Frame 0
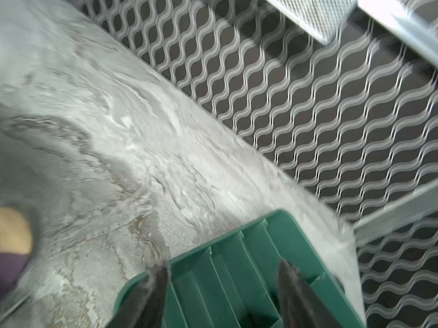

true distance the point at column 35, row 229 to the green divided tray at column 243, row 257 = 27.1 cm.
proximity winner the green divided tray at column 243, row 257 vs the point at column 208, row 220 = The green divided tray at column 243, row 257.
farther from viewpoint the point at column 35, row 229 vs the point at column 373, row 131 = The point at column 373, row 131.
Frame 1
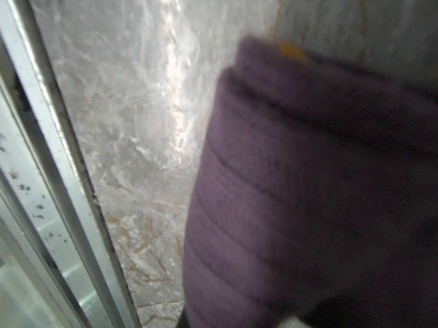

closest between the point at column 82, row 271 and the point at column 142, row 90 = The point at column 142, row 90.
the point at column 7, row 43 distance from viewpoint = 6.7 cm.
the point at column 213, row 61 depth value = 6.0 cm.
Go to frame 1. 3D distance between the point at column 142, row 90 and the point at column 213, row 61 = 2.5 cm.
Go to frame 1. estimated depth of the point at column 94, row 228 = 10.6 cm.
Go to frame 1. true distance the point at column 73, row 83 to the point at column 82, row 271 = 11.0 cm.
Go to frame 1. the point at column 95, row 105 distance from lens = 7.3 cm.
